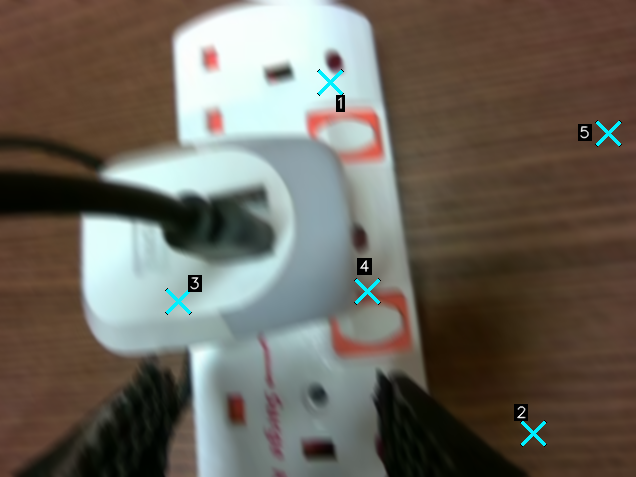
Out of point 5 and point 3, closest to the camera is point 3.
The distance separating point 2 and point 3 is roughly 11 cm.
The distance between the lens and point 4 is 12 cm.
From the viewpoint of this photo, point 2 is 13 cm away.
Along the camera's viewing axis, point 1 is 13 cm out.
